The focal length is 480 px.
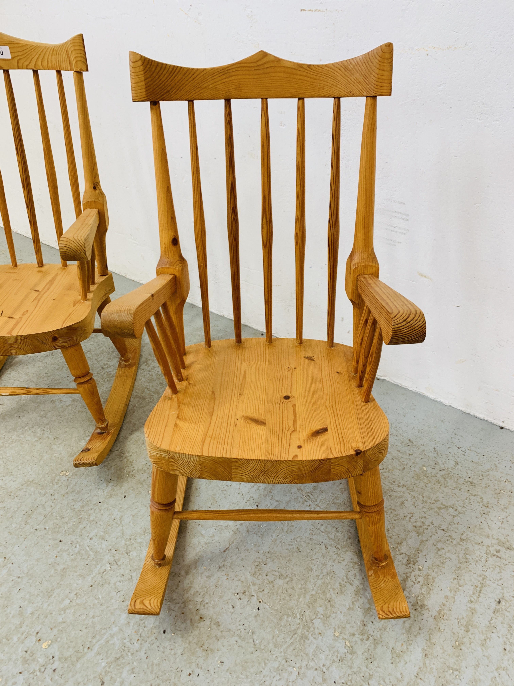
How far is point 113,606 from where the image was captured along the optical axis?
951mm

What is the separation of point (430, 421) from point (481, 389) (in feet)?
0.55

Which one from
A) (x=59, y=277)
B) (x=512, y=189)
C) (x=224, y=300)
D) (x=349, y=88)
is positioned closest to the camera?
(x=349, y=88)

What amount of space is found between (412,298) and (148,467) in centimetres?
87

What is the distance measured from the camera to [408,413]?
4.67 ft

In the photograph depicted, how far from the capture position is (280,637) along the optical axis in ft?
2.94

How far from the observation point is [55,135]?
83.7 inches

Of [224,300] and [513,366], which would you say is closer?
[513,366]

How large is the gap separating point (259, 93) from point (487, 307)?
79cm

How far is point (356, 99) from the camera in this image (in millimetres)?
1239

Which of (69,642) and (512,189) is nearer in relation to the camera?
(69,642)

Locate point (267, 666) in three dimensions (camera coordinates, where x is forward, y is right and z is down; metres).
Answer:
(0.86, 0.02, 0.58)

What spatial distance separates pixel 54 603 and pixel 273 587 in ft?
1.44

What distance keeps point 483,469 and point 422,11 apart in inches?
43.3

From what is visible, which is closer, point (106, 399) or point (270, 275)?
point (270, 275)

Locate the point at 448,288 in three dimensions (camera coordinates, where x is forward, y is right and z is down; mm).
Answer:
(1306, 521, -149)

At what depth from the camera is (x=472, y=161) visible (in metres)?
1.15

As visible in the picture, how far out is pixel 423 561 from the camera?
102cm

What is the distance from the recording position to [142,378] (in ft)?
5.27

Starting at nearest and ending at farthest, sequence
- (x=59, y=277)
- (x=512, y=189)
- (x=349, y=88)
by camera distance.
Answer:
(x=349, y=88), (x=512, y=189), (x=59, y=277)

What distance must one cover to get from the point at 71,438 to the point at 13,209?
1791 millimetres

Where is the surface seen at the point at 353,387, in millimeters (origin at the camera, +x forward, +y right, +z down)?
(906, 182, 84)

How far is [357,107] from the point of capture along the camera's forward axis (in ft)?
4.10
